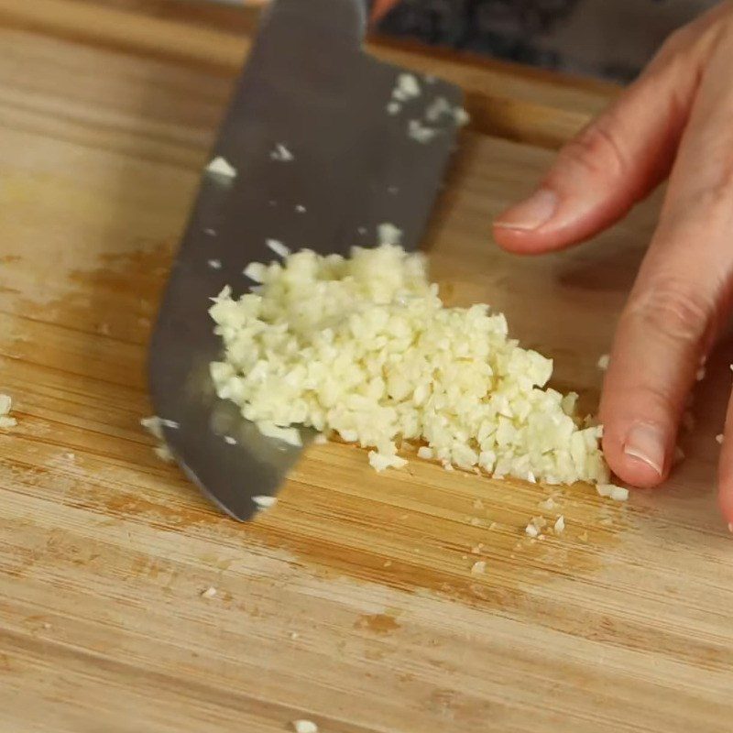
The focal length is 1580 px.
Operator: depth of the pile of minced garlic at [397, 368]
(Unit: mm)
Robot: 316 millimeters
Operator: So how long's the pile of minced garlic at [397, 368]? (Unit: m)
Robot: 0.090 meters
